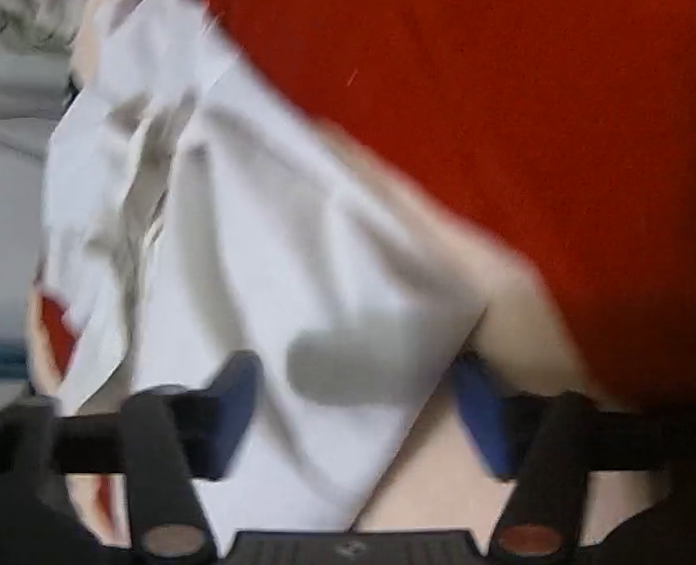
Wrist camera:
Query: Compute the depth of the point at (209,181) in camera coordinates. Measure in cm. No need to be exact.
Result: Approximately 23 centimeters.
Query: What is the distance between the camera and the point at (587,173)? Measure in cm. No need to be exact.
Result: Approximately 13 centimeters.
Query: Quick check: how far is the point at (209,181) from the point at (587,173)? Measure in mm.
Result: Approximately 145 millimeters.
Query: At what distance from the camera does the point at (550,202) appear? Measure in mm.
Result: Approximately 137 millimeters.
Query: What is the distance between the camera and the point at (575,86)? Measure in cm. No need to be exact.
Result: Approximately 13 centimeters.
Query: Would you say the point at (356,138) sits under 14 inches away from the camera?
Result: Yes.
